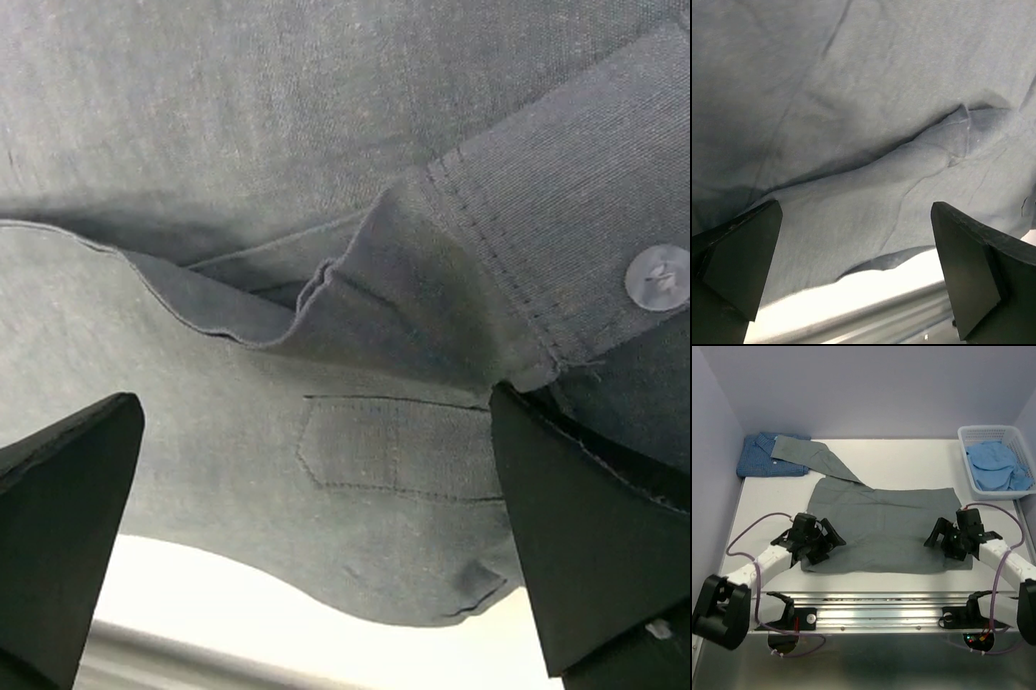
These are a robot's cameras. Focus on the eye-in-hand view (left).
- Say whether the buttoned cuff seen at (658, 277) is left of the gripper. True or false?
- false
